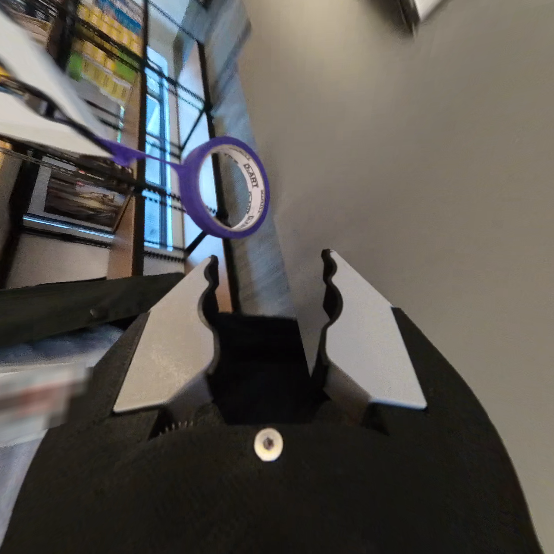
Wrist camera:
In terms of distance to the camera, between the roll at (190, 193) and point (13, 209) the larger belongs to point (13, 209).
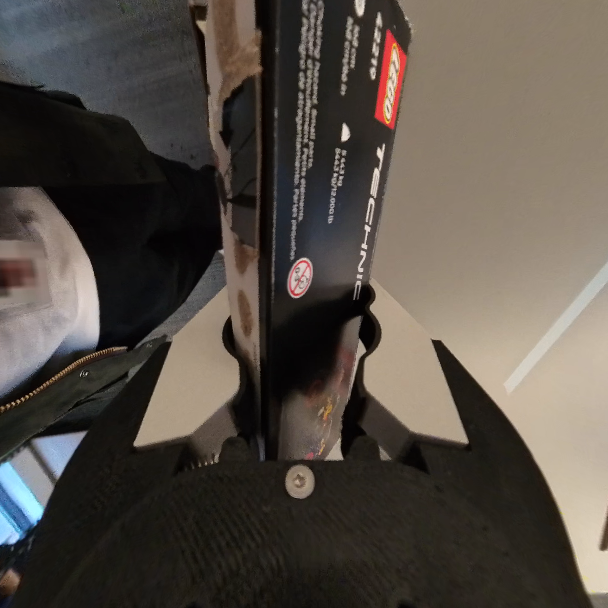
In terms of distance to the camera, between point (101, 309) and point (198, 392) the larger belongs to point (101, 309).
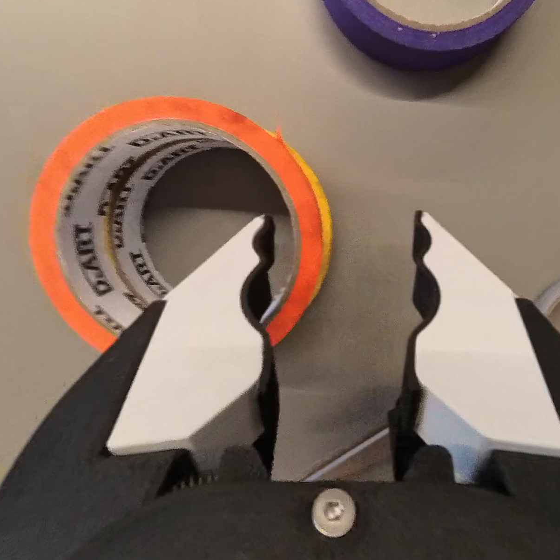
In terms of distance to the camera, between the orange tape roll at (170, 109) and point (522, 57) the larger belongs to point (522, 57).
